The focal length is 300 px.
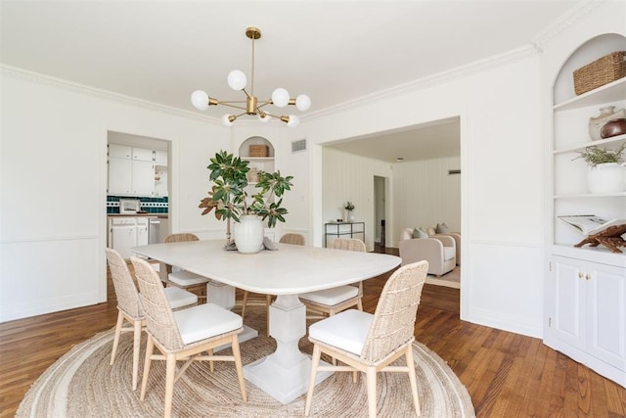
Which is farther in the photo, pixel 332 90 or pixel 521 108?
pixel 332 90

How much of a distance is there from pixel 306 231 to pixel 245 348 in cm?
228

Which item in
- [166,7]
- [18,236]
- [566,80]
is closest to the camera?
[166,7]

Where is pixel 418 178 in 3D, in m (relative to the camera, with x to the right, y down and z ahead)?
(2.96, -0.85, 8.45)

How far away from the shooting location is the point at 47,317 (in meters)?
3.02

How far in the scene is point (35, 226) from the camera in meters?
3.11

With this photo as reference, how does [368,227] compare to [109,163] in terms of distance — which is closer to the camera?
[109,163]

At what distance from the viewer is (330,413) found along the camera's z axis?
62.7 inches

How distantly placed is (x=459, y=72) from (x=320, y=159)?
209cm

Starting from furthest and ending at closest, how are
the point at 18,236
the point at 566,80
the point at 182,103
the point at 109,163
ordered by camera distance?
the point at 109,163, the point at 182,103, the point at 18,236, the point at 566,80

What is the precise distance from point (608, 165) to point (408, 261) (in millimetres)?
3201

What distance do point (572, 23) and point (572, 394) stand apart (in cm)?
248

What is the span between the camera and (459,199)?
7.69 m

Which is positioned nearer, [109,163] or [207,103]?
[207,103]

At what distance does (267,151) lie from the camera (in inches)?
185

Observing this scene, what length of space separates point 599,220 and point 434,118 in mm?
1608

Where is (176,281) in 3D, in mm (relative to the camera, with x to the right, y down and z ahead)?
(-1133, 601, 2494)

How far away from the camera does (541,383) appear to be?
73.4 inches

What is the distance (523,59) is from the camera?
2.60 m

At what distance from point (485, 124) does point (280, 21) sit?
6.69 feet

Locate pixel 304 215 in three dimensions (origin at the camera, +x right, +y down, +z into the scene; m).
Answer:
(-0.12, 0.10, 4.47)

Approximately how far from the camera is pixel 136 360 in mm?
1786

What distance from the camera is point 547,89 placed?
7.95 feet
